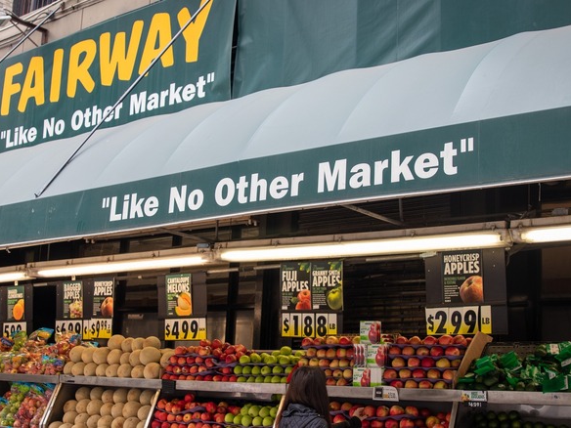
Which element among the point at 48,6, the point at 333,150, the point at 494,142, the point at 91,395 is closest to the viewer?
the point at 494,142

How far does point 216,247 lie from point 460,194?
2720mm

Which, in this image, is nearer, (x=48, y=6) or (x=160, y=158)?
(x=160, y=158)

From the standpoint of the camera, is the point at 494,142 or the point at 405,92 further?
the point at 405,92

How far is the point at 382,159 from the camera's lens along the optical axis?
5654 millimetres

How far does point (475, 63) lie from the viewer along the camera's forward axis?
607 centimetres

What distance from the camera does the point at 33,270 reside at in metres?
9.93

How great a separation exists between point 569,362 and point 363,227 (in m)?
3.74

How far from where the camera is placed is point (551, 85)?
5158mm

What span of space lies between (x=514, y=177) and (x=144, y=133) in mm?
4756

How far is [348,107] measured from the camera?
644cm

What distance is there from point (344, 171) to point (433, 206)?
9.97 ft

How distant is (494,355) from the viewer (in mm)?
6171

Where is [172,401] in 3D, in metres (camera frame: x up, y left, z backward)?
(-1.97, 1.19, -7.99)

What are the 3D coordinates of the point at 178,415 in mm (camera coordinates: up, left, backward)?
(-2072, 1099, -7786)

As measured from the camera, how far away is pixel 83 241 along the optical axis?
484 inches

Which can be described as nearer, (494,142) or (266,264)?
(494,142)

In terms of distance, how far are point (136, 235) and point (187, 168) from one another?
468 centimetres

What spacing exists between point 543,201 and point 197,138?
3578 millimetres

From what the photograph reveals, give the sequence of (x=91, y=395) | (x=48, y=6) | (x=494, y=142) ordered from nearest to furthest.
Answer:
(x=494, y=142), (x=91, y=395), (x=48, y=6)

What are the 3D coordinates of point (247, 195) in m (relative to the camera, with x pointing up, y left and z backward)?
(0.15, 0.32, -6.43)

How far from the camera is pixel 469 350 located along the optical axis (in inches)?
246

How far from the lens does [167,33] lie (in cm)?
939
